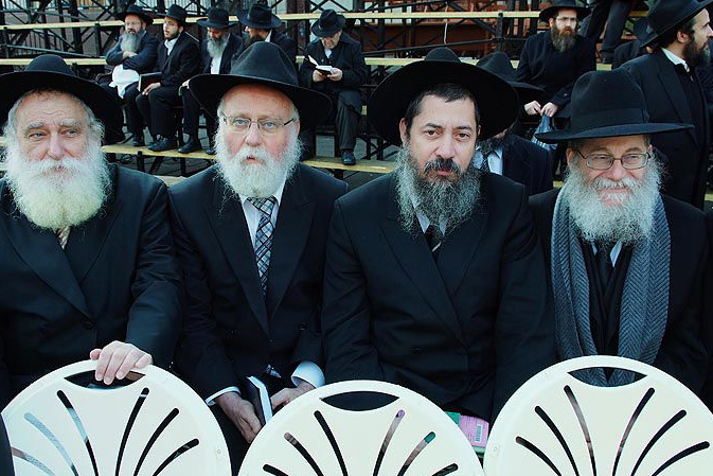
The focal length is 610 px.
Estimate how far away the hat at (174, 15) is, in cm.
517.5
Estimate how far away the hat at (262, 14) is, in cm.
498.7
